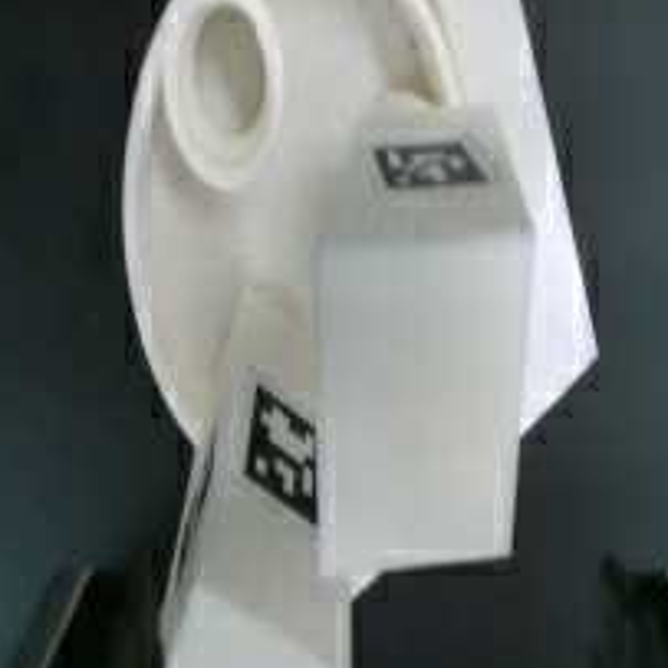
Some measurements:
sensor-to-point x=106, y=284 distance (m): 0.180
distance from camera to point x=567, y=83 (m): 0.182
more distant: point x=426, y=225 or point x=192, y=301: point x=192, y=301
